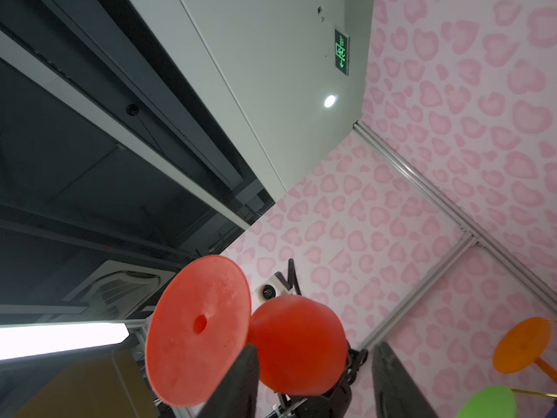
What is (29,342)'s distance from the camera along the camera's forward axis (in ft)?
2.016

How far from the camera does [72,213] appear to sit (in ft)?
9.149

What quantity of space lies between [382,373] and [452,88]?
68.8 cm

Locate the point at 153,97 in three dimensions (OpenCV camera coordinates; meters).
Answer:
(-0.957, -0.819, 2.185)

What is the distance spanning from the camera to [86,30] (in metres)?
1.709

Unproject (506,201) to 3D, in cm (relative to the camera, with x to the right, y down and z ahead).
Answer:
(59.7, -2.0, 60.8)

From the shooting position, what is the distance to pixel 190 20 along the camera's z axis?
1.508m

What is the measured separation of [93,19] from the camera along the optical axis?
1.689m

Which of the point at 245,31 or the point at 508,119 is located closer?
the point at 508,119

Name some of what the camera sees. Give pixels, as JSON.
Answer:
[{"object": "orange glass", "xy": [521, 346]}]

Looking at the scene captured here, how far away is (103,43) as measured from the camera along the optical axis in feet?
5.862

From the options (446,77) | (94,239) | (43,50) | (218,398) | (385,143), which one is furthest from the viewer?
(94,239)

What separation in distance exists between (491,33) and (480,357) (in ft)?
2.556

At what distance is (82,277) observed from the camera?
247.6 centimetres

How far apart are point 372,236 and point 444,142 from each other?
14.00 inches

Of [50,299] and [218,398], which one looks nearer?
[218,398]

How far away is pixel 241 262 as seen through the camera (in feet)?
3.173

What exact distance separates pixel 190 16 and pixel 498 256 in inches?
69.96
